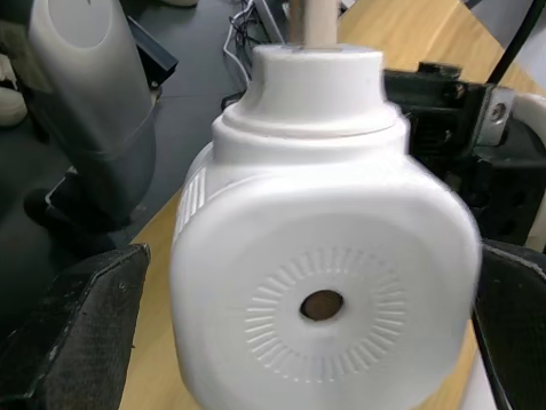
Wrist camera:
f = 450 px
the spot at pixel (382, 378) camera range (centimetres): 9.7
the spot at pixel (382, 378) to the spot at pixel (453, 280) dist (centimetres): 2.8
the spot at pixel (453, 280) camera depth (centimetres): 8.7
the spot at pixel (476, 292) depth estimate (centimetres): 9.2
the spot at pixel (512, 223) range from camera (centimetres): 14.1
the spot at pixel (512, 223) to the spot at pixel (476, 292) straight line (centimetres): 6.1
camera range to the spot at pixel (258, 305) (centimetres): 8.6
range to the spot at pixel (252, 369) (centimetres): 9.1
